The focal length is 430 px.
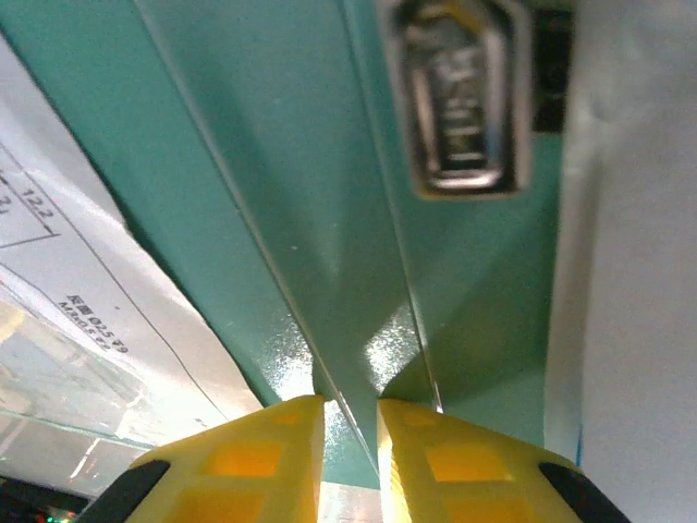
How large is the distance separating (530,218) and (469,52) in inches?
0.82

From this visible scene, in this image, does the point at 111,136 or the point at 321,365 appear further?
the point at 321,365

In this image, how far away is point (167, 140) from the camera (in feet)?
0.174

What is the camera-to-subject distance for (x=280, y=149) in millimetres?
51

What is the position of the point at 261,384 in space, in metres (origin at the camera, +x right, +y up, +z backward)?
(-0.018, -0.026, -0.092)

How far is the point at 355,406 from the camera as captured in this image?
0.093 meters

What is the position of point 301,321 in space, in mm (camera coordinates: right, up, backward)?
(-8, -10, -74)

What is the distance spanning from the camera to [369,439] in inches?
4.07

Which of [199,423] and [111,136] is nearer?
[111,136]

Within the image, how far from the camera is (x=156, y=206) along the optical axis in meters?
0.061

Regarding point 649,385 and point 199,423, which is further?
point 199,423

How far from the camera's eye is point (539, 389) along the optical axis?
7.5cm

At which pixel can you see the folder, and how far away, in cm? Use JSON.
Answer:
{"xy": [272, 165], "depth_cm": 5.3}

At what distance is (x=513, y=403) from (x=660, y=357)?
2.6cm

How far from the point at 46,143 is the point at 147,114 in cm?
1.7

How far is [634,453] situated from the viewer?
3.25 inches

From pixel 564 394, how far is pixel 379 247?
44mm

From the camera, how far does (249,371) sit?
8.9 cm
